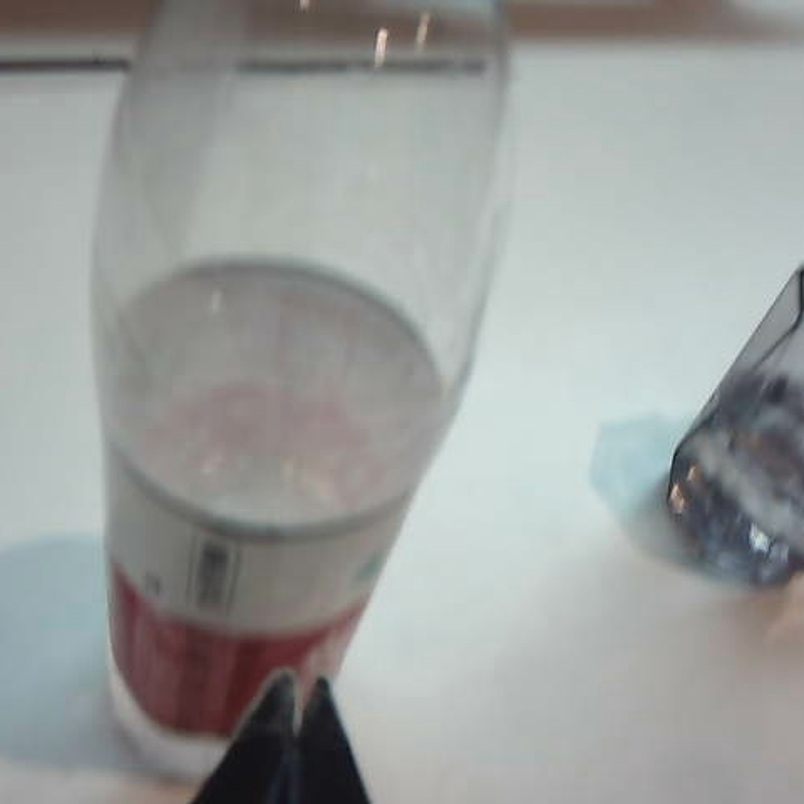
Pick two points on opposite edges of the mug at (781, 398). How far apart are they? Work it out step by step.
Real size: about 11.2 cm
Edges: (781, 292), (781, 582)
Size in the image = 582 - 292 = 290 px
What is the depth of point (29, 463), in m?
0.267
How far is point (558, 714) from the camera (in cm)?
25.1
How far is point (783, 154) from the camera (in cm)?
58.6
